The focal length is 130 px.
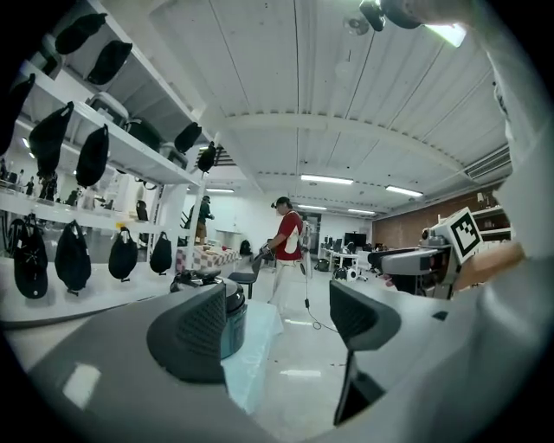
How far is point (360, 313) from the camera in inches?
2.01

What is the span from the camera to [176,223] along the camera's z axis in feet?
4.04

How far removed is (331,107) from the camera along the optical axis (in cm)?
142.8

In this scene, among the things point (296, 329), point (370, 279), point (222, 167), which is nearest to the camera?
point (296, 329)

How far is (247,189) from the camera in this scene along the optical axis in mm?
4989

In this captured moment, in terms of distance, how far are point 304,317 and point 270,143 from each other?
3.15 m

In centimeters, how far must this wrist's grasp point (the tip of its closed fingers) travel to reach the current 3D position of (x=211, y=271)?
39.3

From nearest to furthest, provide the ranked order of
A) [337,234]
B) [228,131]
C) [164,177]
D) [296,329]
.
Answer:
1. [164,177]
2. [296,329]
3. [228,131]
4. [337,234]

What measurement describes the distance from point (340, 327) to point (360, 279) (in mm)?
4588

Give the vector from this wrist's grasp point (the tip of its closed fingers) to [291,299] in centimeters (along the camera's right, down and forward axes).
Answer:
(20.4, 138.5, 197.4)

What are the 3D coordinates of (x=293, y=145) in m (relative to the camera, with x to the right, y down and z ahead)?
(0.284, -1.507, 2.486)

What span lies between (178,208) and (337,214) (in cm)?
511.5

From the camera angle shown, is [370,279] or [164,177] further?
[370,279]

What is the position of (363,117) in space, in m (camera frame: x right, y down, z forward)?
(1.285, -1.541, 1.473)

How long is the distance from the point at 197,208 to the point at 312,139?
2.27 metres

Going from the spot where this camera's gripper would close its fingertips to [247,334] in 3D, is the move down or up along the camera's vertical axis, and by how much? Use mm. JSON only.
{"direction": "down", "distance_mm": 430}

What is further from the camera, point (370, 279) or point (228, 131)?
point (370, 279)

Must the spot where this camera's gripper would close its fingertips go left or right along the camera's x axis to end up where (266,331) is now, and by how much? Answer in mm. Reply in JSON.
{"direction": "left", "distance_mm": 66}

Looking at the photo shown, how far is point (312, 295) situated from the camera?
233.6cm

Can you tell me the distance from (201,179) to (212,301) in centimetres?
120.9

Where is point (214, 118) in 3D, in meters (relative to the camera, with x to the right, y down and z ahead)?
(-1.014, -1.572, 1.615)

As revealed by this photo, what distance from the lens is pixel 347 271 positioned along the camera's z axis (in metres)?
3.21

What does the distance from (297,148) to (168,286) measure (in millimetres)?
2939

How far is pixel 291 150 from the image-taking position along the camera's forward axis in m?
2.64

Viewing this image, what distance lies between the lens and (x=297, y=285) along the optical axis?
286.3cm

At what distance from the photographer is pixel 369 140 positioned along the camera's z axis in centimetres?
188.6

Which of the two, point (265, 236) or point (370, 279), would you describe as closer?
point (370, 279)
